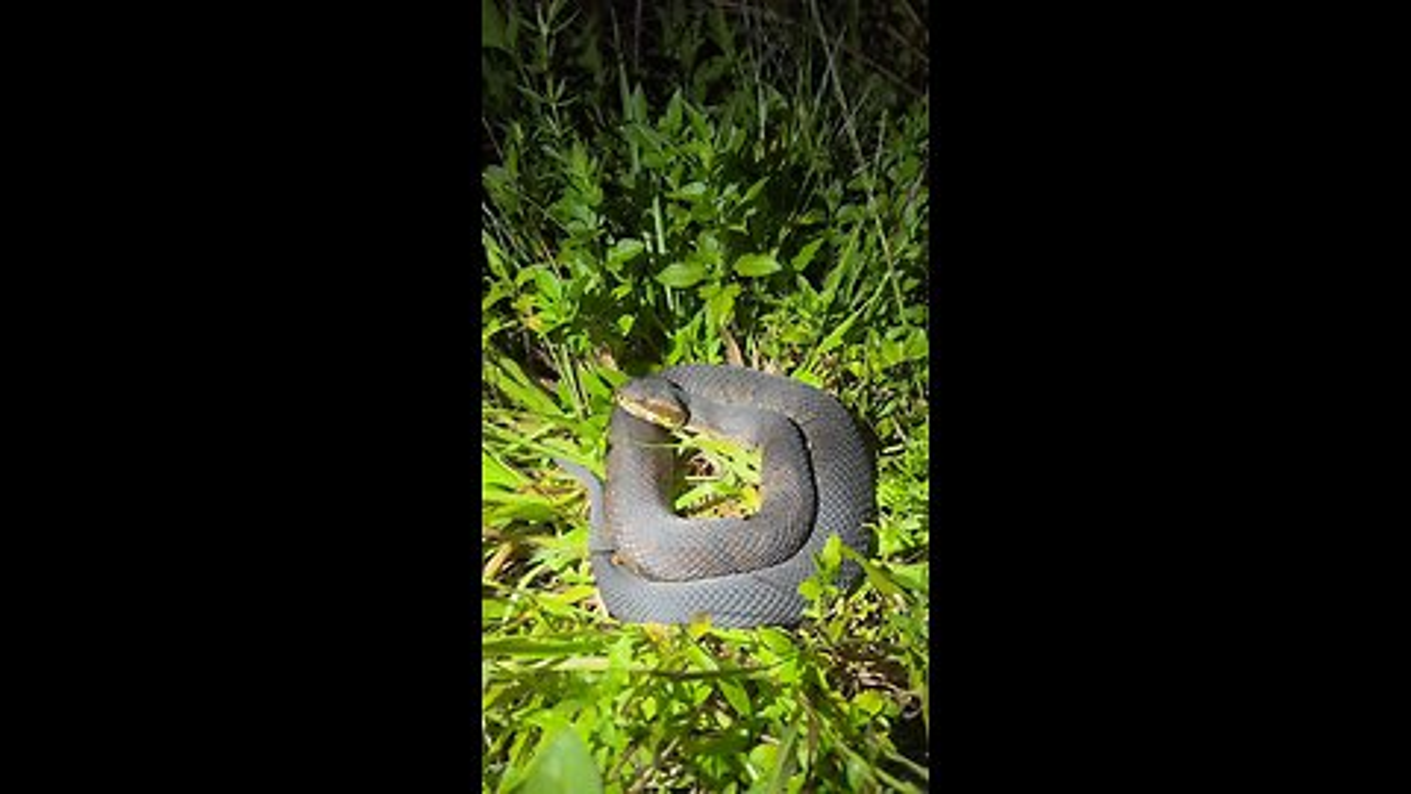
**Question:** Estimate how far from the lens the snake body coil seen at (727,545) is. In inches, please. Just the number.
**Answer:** 51.9

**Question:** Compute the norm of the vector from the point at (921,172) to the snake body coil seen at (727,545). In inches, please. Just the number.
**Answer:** 11.1

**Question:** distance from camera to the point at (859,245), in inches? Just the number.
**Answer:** 49.9

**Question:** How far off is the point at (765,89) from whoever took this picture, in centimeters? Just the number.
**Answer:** 124.1

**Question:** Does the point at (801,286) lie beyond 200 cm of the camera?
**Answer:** No.

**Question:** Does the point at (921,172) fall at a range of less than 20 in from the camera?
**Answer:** No.

